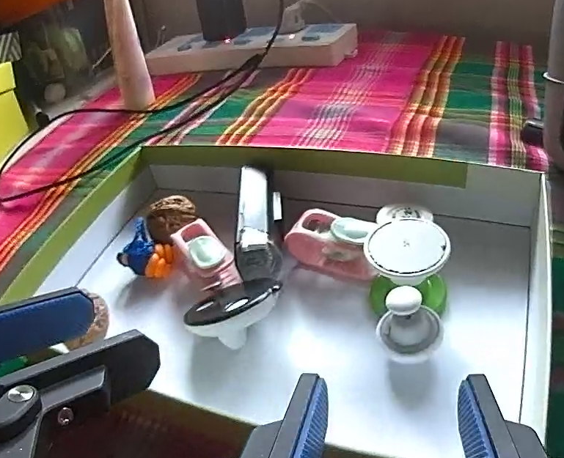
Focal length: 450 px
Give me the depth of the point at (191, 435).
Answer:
Its depth is about 161 millimetres.
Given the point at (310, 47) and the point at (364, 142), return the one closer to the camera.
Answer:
Closer: the point at (364, 142)
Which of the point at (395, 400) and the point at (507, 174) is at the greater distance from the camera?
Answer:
Farther: the point at (507, 174)
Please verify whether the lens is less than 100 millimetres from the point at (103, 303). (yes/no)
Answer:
no
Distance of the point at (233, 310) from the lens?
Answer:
It's 168 millimetres away.
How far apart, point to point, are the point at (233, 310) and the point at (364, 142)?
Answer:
roughly 174 millimetres
